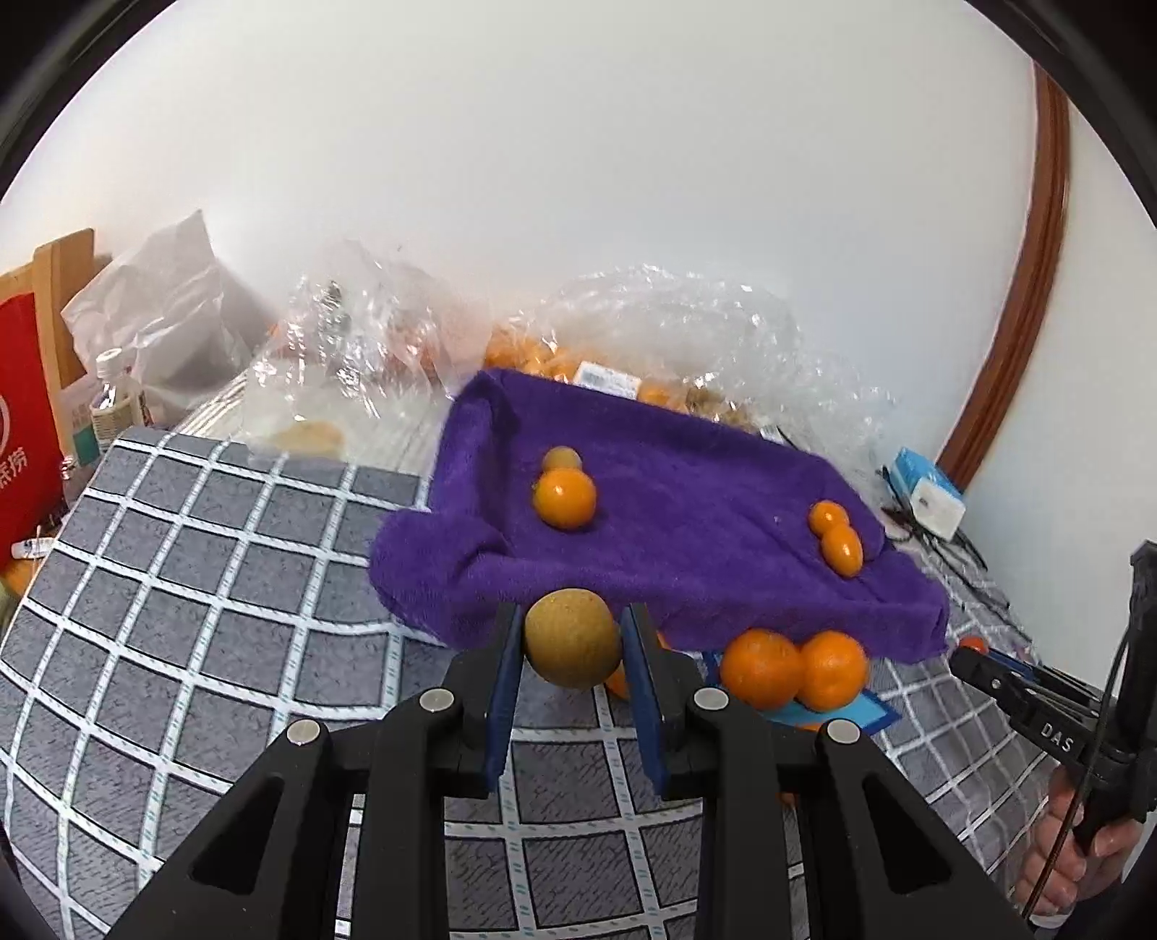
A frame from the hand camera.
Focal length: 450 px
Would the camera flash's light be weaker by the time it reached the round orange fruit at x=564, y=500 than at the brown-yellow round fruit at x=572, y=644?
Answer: yes
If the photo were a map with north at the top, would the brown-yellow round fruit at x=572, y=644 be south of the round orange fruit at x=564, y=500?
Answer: yes
